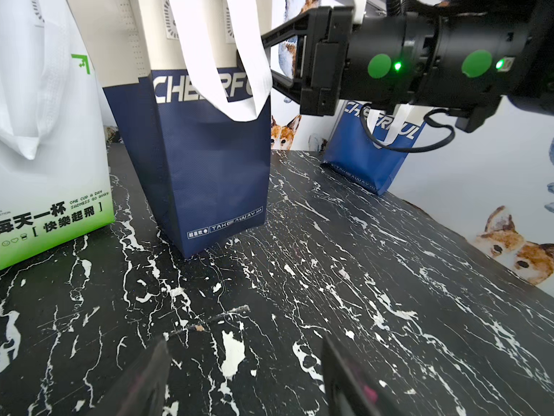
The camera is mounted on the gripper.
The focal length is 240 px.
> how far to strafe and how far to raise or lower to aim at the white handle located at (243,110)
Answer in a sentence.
Slide 0.3 cm left and 6.8 cm up.
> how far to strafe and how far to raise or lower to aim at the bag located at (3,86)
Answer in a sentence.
Slide 17.8 cm left and 8.5 cm up.
